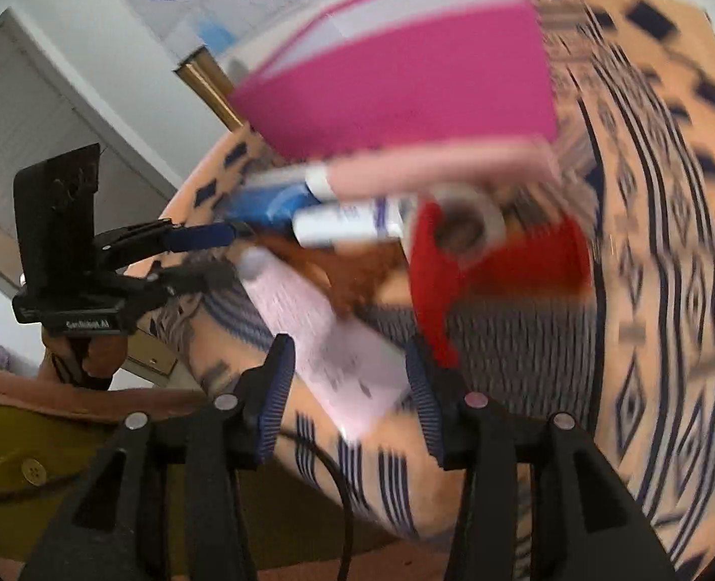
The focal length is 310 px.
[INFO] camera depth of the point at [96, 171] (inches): 6
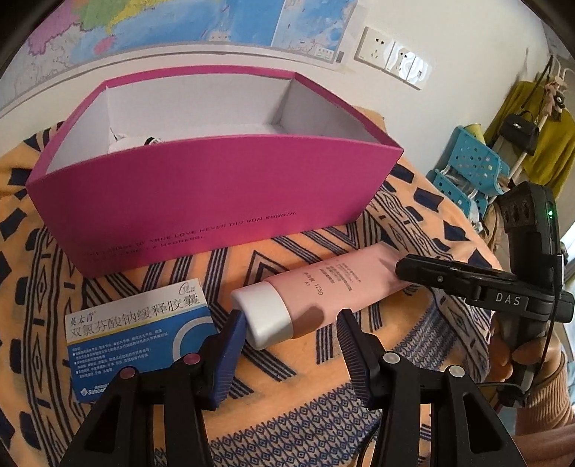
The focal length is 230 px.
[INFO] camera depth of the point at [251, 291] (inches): 5
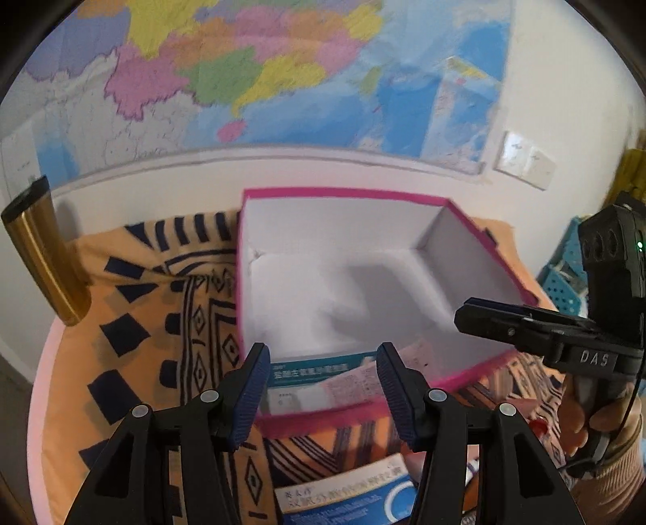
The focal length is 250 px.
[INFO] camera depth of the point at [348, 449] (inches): 7
